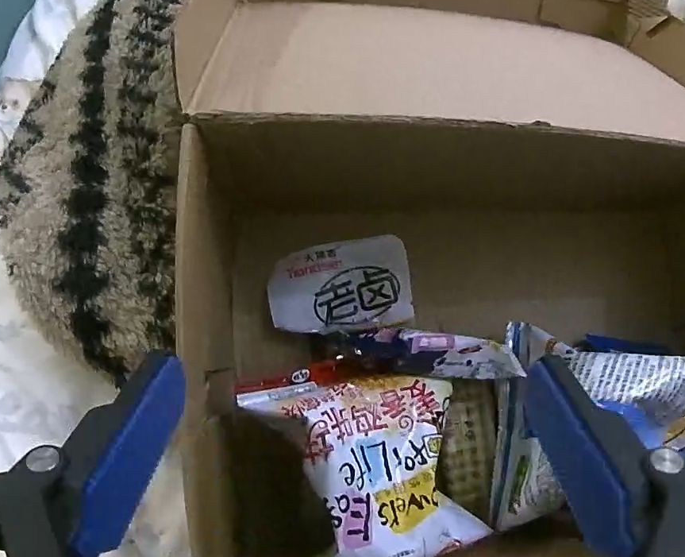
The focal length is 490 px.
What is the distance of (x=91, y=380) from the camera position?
247 millimetres

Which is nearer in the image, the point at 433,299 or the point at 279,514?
the point at 279,514

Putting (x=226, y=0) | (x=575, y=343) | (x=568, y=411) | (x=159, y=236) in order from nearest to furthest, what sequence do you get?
(x=568, y=411) < (x=159, y=236) < (x=226, y=0) < (x=575, y=343)

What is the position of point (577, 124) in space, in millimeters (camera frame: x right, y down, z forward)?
(90, -57, 165)

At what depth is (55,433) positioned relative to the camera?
22.9 cm

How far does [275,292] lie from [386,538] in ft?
0.414

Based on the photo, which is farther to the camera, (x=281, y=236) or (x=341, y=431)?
(x=281, y=236)

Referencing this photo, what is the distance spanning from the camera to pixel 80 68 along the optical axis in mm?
244

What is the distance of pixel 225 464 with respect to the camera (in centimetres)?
18.6

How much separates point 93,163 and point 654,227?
1.115 feet

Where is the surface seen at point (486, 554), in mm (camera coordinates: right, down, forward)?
(66, 131, 197)

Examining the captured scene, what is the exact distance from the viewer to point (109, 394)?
0.244 meters

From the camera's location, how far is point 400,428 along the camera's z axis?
0.605 ft

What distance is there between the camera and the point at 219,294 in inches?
7.83

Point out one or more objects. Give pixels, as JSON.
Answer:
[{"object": "box", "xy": [205, 275]}]

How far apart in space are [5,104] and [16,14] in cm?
16.0

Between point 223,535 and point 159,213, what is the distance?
139 mm

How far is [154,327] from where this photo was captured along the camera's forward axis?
0.204 m
